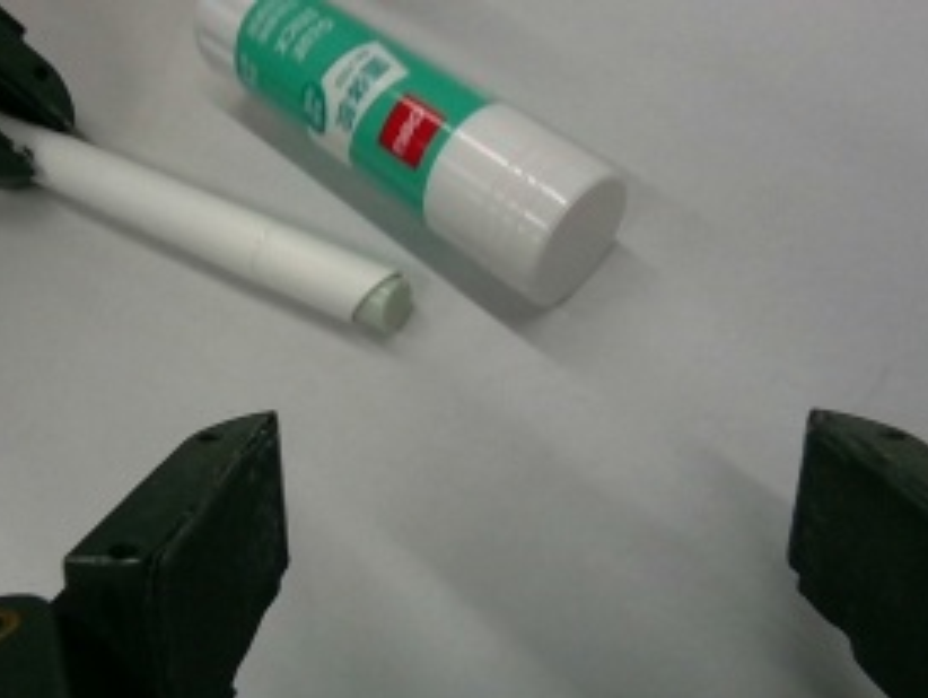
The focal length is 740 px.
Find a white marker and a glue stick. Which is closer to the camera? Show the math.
White marker: at (255, 245), depth: about 14.2 cm
Glue stick: at (509, 191), depth: about 12.2 cm
Compare the depths: 12.2 < 14.2
Closer: glue stick
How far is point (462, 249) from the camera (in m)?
0.13
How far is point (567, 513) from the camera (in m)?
0.12
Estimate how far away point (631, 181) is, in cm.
14.5
